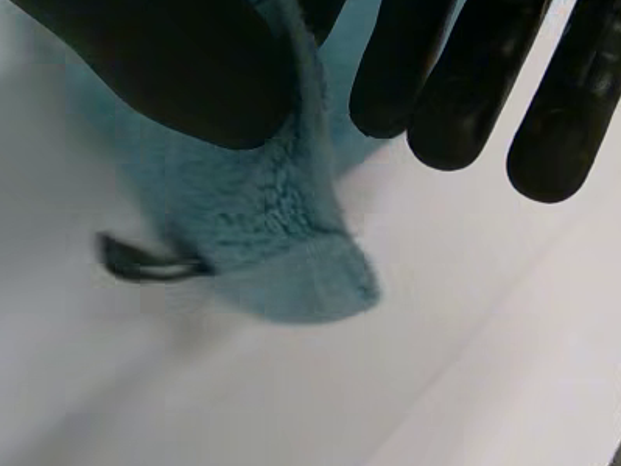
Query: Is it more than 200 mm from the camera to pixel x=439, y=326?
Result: Yes.
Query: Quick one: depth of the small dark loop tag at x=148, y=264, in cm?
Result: 21.3 cm from the camera.
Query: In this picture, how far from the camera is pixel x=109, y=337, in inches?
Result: 8.1 in from the camera.
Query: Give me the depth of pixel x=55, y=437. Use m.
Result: About 0.198 m.
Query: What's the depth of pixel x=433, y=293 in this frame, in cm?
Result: 28.6 cm.
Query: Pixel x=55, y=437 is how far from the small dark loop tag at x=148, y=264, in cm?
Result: Roughly 5.9 cm in a straight line.
